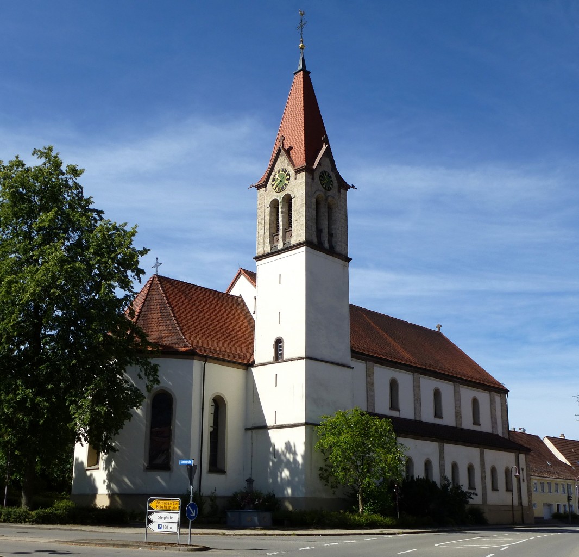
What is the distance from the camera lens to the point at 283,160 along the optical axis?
126 feet

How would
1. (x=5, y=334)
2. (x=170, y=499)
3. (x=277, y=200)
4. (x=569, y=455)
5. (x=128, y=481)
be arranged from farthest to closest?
(x=569, y=455) > (x=277, y=200) > (x=128, y=481) > (x=5, y=334) > (x=170, y=499)

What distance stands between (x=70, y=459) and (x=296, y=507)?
11526 millimetres

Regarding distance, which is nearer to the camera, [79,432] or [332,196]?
[79,432]

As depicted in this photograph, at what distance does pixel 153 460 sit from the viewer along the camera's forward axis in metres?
32.2

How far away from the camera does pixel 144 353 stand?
31.6m

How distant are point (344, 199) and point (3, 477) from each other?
2173 centimetres

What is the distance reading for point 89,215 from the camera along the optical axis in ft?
98.1

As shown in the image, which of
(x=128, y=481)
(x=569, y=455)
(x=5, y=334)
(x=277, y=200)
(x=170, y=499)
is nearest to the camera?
(x=170, y=499)

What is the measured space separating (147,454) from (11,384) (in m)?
7.83

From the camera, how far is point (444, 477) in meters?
40.6

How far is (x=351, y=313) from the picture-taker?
44344mm

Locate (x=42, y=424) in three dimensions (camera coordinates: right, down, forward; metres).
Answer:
(-9.38, 5.53, 26.83)

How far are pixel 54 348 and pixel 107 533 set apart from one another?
8.14m

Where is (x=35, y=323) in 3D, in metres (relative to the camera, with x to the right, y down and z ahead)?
(-10.16, 1.81, 28.25)

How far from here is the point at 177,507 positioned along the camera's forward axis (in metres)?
19.9

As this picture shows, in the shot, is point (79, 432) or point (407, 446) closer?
point (79, 432)

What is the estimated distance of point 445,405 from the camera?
4591cm

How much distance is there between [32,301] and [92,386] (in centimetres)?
416

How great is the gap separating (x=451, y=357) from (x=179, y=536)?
33861 millimetres

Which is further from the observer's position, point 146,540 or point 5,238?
point 5,238

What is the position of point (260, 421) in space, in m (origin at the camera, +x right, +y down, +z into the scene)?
(-1.41, 7.06, 34.91)

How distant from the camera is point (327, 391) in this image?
3481 centimetres
